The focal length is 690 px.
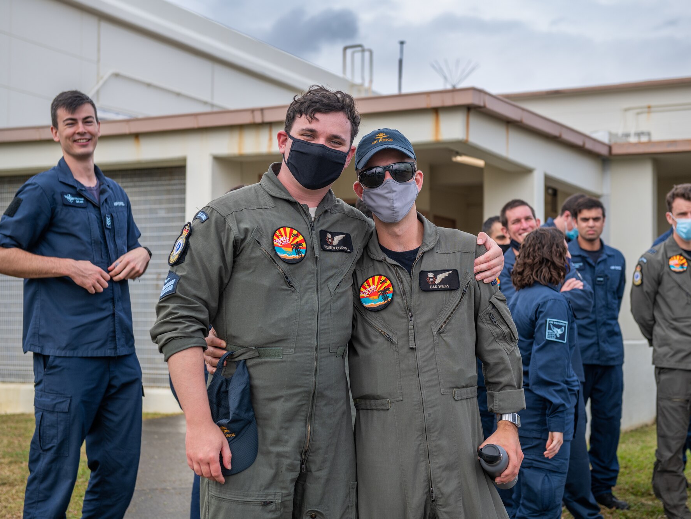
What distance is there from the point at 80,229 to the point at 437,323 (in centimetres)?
220

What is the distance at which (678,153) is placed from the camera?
10.6 meters

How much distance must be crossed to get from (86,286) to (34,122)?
37.4 feet

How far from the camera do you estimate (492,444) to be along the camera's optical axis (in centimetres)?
257

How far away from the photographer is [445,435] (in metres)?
2.54

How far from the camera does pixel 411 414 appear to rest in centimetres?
255

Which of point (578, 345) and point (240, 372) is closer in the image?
point (240, 372)

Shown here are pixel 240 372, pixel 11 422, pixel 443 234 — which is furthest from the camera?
pixel 11 422

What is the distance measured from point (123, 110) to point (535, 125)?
919 centimetres

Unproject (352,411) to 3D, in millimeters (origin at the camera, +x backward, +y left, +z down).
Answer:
(-3244, -35, 709)

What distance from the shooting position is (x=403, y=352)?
260 centimetres

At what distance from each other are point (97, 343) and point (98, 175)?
1.04m

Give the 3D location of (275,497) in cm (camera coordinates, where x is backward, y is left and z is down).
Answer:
(-233, 23, 80)

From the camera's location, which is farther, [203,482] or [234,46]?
[234,46]

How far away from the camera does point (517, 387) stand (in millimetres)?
2737

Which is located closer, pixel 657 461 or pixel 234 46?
pixel 657 461

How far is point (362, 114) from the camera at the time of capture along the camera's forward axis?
26.2 ft

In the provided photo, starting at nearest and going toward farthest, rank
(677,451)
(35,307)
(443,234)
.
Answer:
(443,234), (35,307), (677,451)

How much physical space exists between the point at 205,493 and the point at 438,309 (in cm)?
107

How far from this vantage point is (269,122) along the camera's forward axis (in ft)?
28.0

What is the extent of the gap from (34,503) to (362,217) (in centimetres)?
225

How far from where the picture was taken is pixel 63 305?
371 centimetres

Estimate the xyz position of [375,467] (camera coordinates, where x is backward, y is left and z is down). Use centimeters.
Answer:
(-254, -11, 76)
